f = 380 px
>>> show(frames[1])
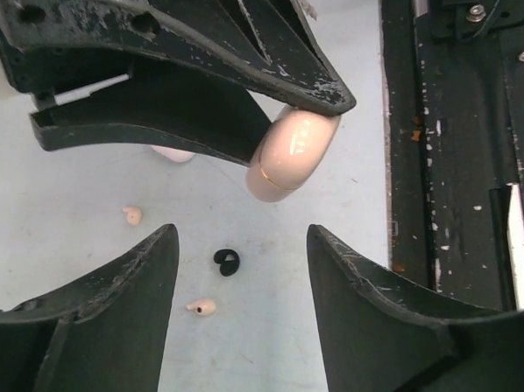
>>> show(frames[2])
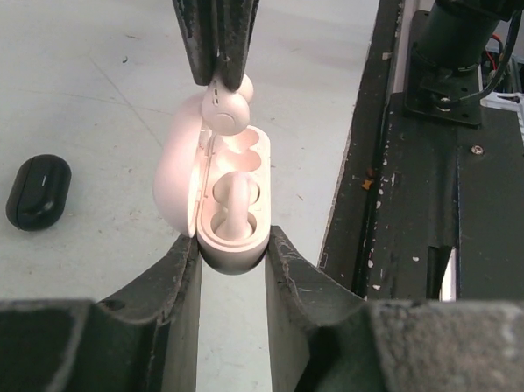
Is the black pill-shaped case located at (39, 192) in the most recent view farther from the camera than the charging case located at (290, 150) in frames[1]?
Yes.
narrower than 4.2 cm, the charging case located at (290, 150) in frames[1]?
Yes.
